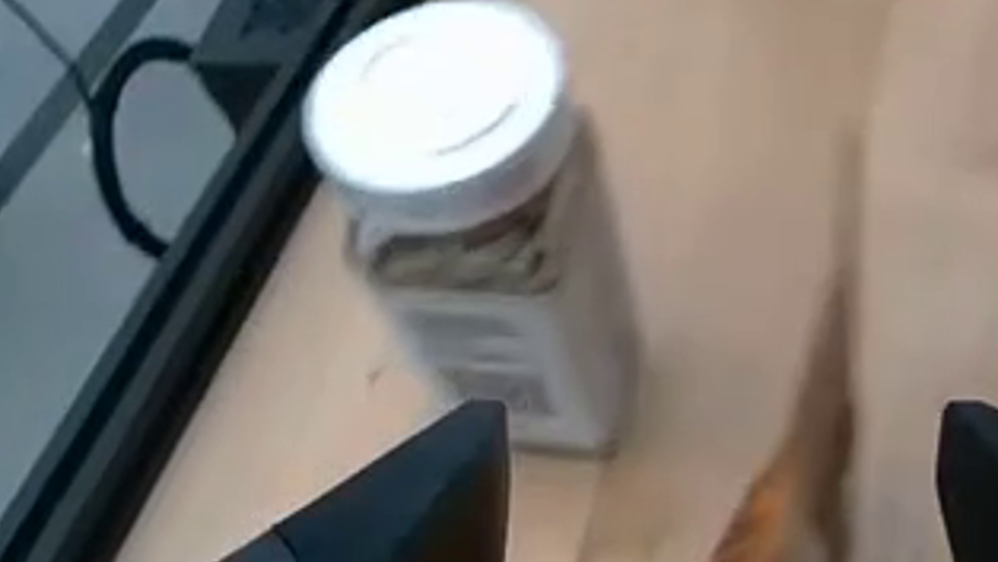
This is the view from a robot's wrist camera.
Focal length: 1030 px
Prompt: Does the white-lidded cylindrical jar surpass 68 millimeters in width?
Response: no

Prompt: Guess how far the white-lidded cylindrical jar is from the lens.
Response: approx. 170 millimeters

